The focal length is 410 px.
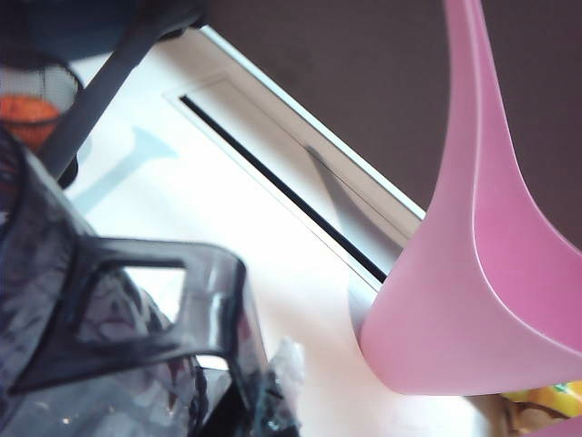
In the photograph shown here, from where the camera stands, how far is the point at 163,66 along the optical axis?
553 millimetres

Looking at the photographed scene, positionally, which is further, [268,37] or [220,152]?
[268,37]

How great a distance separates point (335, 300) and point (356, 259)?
66 mm

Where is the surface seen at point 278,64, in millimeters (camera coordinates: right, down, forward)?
(-18, -213, 575)

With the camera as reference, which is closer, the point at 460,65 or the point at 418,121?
the point at 460,65

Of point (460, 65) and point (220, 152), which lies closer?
point (460, 65)

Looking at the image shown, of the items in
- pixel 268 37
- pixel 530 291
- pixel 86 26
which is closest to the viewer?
pixel 530 291

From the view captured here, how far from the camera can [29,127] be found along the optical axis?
1.042 feet

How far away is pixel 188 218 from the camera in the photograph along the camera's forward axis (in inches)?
16.87

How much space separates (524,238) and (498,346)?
107 millimetres

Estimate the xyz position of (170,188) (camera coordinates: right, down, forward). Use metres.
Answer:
(-0.128, -0.032, 0.442)

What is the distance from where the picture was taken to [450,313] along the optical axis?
29.6 centimetres

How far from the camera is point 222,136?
51.9cm

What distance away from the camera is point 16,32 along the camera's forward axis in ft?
1.372

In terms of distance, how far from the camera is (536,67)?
0.395 m

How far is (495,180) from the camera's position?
1.036ft

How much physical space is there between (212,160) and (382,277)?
0.243 m

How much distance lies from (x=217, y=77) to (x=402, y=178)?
0.292 m

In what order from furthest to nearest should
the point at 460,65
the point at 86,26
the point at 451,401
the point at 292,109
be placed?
the point at 292,109 → the point at 86,26 → the point at 451,401 → the point at 460,65

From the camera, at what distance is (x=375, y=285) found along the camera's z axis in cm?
47.5

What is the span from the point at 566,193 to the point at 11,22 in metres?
0.593

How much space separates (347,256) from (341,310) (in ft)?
0.234

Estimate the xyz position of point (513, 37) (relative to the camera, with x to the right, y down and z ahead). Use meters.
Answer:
(0.212, -0.172, 0.394)
